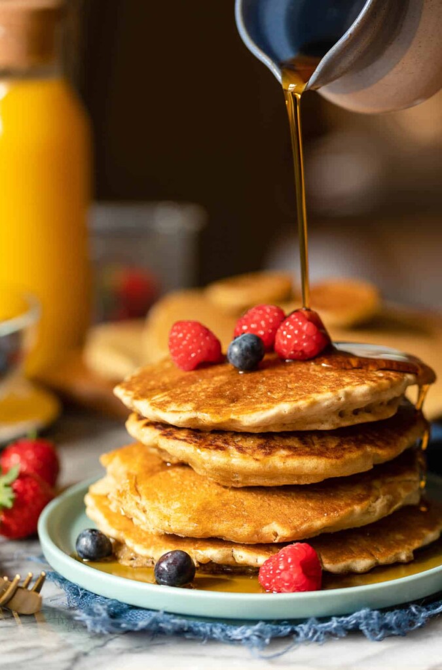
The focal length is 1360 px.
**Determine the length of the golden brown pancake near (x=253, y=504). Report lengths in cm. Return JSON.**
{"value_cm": 11.2}

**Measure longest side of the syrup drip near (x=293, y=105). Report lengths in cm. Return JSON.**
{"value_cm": 9.8}

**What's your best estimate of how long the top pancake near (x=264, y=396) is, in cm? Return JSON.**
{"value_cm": 10.7}

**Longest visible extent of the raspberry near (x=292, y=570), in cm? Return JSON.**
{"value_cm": 2.2}

